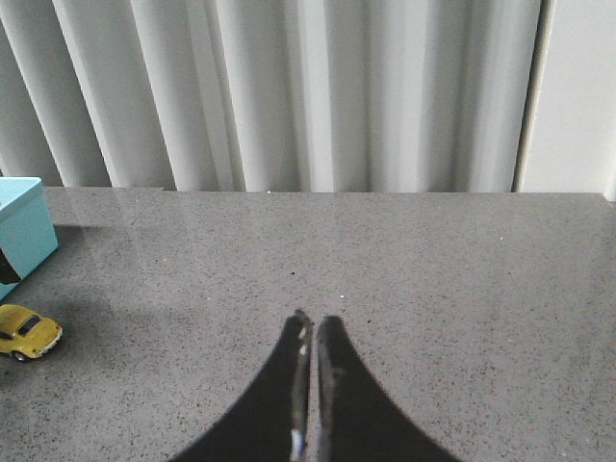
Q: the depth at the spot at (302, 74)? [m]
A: Its depth is about 0.673 meters.
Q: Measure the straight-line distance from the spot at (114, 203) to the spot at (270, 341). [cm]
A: Just about 43.1 centimeters.
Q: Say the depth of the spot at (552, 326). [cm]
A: 47.0 centimeters.
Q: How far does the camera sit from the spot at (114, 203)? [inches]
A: Roughly 30.5 inches from the viewpoint.
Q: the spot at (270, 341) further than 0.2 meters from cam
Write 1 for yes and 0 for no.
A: 1
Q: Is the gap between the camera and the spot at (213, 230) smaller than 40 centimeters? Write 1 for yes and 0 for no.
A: 0
